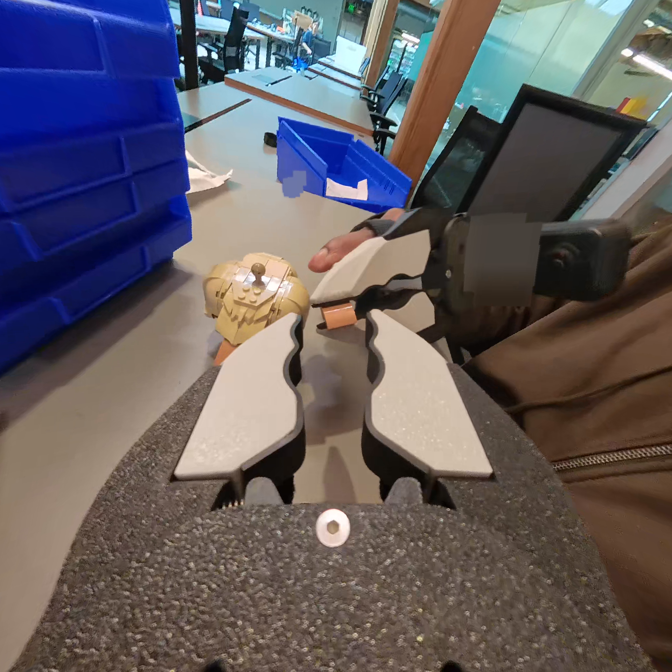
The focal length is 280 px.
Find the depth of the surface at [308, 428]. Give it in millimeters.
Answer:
Approximately 215 millimeters.
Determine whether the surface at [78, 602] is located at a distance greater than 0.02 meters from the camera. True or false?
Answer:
True.
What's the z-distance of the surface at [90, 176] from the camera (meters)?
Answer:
Approximately 0.168 meters.
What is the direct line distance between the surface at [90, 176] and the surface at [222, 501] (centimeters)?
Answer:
Approximately 20.8 centimeters.
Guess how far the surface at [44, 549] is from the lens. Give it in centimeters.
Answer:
Approximately 13.6 centimeters.
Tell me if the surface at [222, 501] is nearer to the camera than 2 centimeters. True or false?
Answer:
False.
